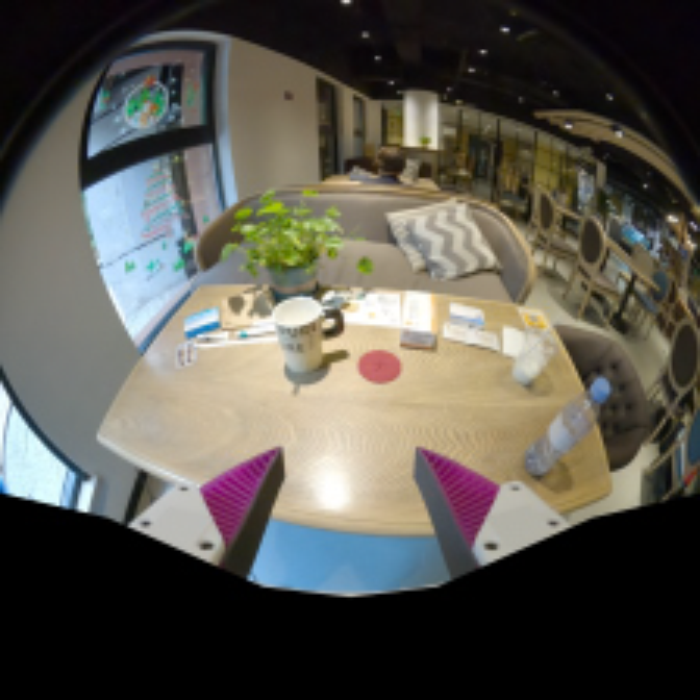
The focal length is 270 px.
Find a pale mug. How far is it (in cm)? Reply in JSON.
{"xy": [301, 332], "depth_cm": 47.0}
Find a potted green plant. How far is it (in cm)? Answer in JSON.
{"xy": [289, 242], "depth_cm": 59.8}
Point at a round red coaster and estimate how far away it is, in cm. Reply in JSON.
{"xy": [379, 367], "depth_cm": 55.9}
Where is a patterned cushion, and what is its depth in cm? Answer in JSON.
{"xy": [442, 235], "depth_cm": 124.2}
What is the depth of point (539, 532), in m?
0.056
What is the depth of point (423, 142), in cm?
364.6
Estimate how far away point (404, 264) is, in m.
1.351
